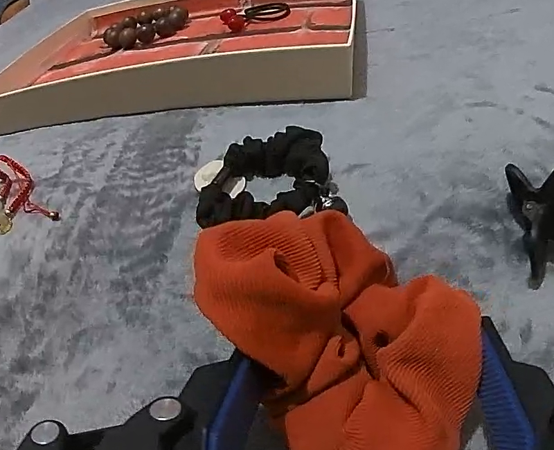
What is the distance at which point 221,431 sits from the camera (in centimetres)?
7.8

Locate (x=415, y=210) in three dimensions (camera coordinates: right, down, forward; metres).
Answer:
(0.058, -0.006, 0.173)

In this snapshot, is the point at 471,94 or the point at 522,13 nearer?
the point at 471,94

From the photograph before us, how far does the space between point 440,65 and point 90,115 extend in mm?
246

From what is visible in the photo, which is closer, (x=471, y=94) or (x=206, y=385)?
(x=206, y=385)

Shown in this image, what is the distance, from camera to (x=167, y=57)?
0.345m

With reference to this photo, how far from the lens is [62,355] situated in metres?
0.151

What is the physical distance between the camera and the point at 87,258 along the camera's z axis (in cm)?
18.2

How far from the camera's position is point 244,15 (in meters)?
0.395

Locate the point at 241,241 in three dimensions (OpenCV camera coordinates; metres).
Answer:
(-0.009, 0.004, 0.107)

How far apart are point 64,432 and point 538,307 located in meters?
0.153

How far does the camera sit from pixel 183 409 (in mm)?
81

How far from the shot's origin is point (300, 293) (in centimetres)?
9.9

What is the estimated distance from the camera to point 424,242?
0.528 ft

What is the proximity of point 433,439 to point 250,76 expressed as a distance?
0.216 meters

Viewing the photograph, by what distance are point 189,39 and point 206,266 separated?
334mm

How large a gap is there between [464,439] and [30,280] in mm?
190

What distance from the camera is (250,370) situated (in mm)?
99

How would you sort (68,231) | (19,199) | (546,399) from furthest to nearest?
(19,199), (68,231), (546,399)

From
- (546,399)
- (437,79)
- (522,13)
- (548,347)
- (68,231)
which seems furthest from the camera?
(522,13)

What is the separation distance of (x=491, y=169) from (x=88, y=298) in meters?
0.189

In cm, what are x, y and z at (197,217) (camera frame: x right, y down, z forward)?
(-3.4, -0.3, 17.8)

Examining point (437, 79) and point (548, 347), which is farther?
point (437, 79)
